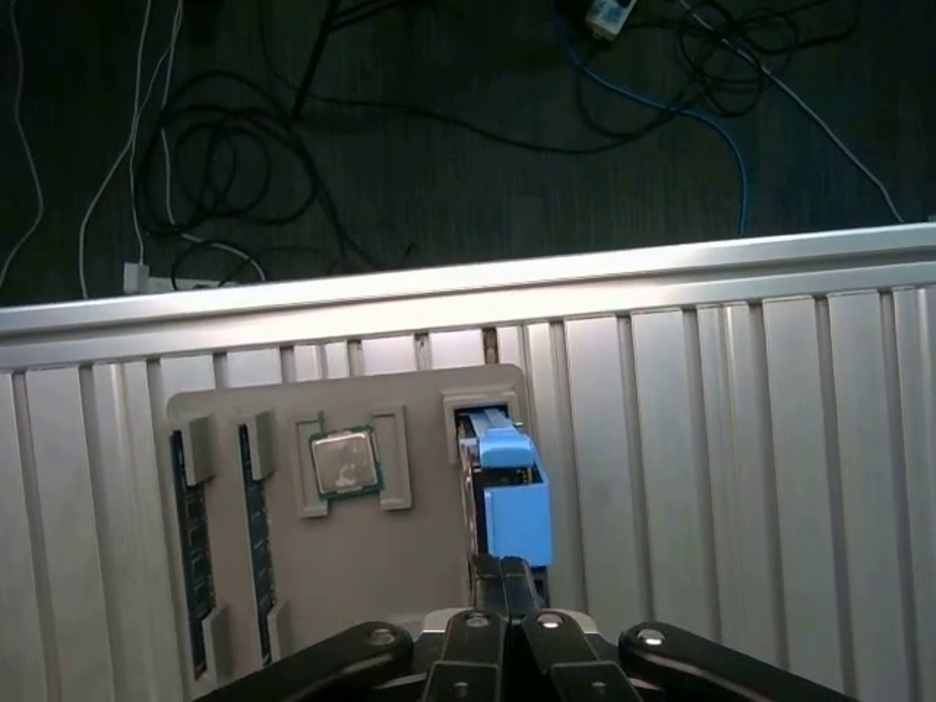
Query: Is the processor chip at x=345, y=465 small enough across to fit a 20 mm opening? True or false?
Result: False
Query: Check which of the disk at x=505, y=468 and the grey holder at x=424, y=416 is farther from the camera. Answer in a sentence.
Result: Checking the disk at x=505, y=468 against the grey holder at x=424, y=416, the farther from the camera turns out to be the grey holder.
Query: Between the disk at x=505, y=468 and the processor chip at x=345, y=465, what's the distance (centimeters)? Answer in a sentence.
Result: Measured point to point, the disk at x=505, y=468 and the processor chip at x=345, y=465 are 16.1 cm apart.
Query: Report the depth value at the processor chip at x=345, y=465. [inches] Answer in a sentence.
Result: The processor chip at x=345, y=465 lies at roughly 12.7 in from the camera.
